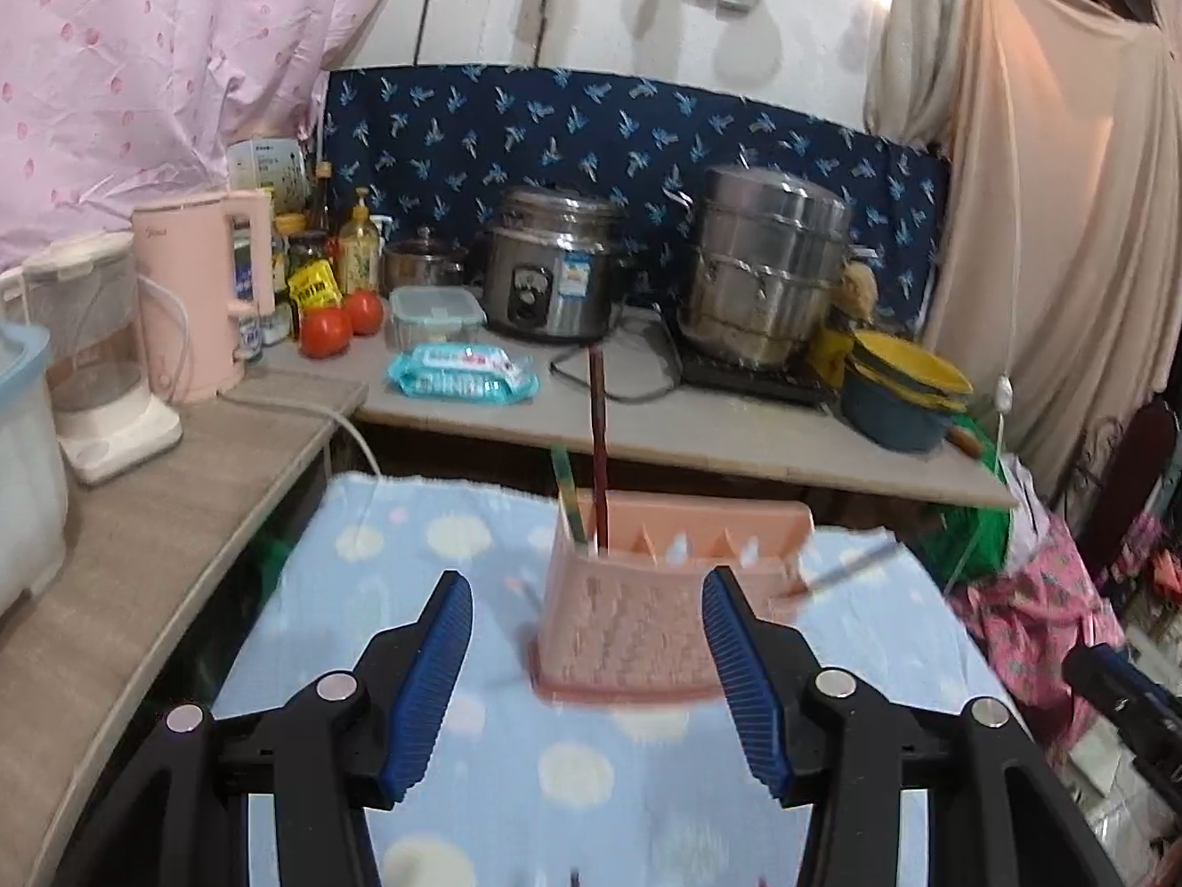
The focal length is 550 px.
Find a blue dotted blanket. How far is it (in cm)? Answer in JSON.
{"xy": [494, 777], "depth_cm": 29.5}
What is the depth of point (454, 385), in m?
0.706
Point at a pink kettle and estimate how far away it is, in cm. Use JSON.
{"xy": [196, 293], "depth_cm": 49.4}
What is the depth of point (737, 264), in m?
0.801
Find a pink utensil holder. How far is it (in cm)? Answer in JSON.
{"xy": [629, 633], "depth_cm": 33.3}
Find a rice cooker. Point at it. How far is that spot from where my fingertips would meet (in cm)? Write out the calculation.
Where the fingertips would meet: at (583, 577), depth ~ 13.1 cm
Rice cooker: at (552, 265), depth ~ 87.1 cm
Ahead = object depth - fingertip depth = 87.1 - 13.1 = 74.0 cm
Right of the fingertips ~ -5.3 cm
Down from the fingertips ~ -31.3 cm
Distance = sqrt(ahead**2 + right**2 + down**2) = sqrt(74.0**2 + (-5.3)**2 + (-31.3)**2) = 80.5 cm
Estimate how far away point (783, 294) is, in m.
0.808
